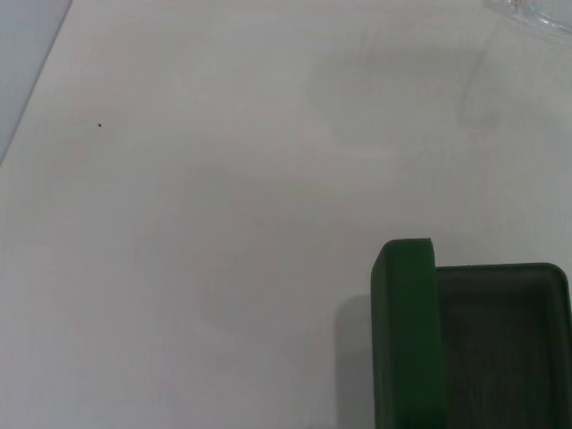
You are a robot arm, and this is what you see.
Operator: camera distance: the case near x=464, y=349 less than the surface at x=147, y=101? (Y/N)
Robot: Y.
Operator: depth of the surface at x=68, y=51 relative to the surface at x=332, y=154, how much more
Robot: ~8.7cm.
Operator: The surface at x=373, y=184 — depth?
Robot: ~30.7cm.
Operator: From the camera, how far is the surface at x=370, y=348?
Robot: ~28.0cm.
Operator: Less than 21cm between the lens and the surface at x=155, y=319? (Y/N)
Robot: N.
Operator: How much distance separates the camera from the surface at x=499, y=67?
Robot: ~30.5cm.
